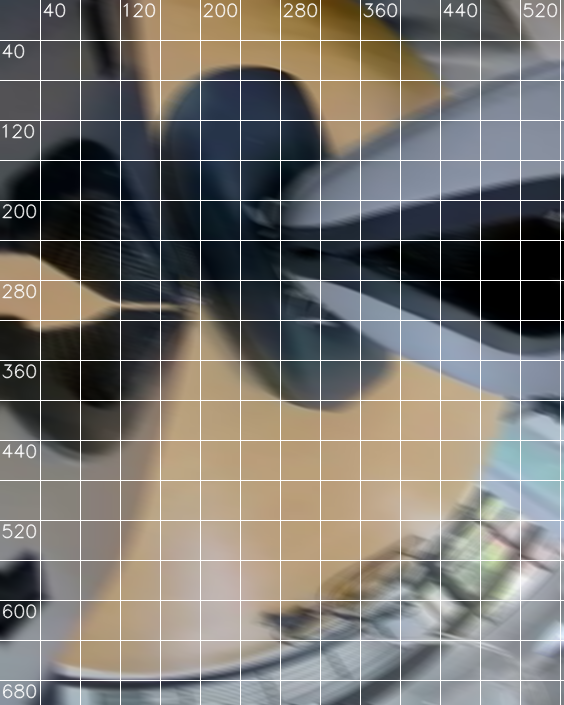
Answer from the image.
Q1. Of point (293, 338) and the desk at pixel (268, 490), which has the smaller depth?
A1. point (293, 338)

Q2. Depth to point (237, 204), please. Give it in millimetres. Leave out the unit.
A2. 69

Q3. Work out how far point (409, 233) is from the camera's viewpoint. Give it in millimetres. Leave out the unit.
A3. 58

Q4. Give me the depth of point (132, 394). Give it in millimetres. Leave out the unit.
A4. 53

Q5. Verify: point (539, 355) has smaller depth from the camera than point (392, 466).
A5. Yes

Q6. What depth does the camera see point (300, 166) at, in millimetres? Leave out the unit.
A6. 70

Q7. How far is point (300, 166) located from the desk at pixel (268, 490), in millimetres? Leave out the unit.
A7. 205

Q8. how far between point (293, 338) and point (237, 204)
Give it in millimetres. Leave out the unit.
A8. 49

